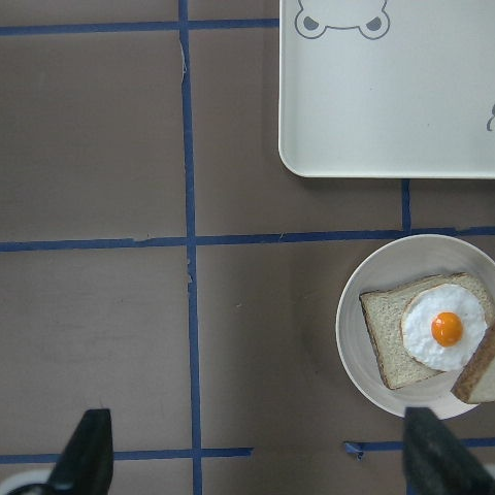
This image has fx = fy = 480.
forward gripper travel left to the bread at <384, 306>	350 millimeters
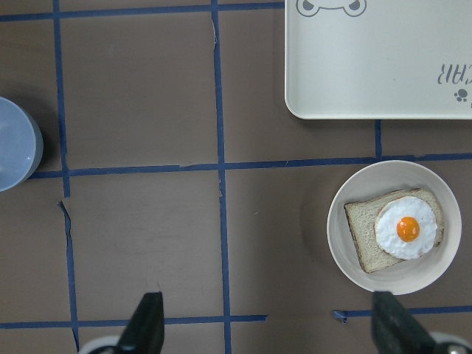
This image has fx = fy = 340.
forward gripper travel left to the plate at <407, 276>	344 millimeters
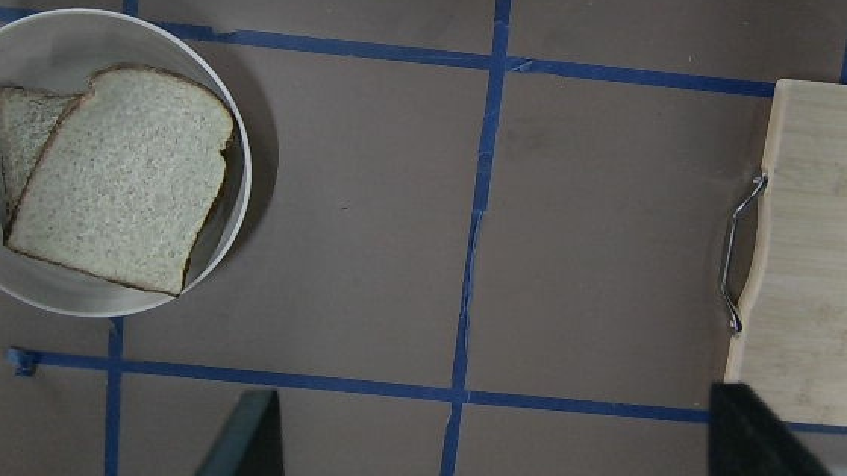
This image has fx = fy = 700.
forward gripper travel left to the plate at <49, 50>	292 millimeters
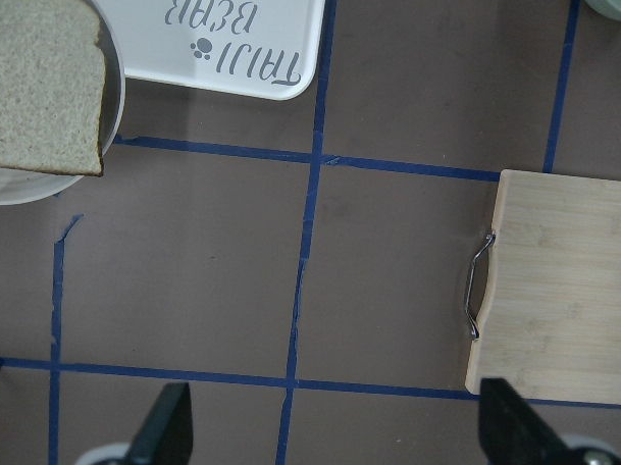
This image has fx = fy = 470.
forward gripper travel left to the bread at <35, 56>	193 millimeters
